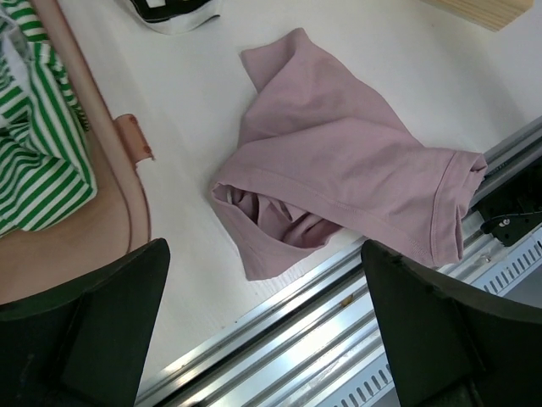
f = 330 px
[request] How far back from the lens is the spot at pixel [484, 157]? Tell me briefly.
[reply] That's 0.444m.
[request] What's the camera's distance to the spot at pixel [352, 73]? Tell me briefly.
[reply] 0.417m, roughly.
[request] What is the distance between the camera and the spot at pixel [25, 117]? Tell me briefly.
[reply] About 0.276m from the camera.
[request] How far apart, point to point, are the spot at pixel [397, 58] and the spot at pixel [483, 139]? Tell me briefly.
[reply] About 0.162m.
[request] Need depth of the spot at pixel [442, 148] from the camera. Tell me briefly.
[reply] I'd estimate 0.403m.
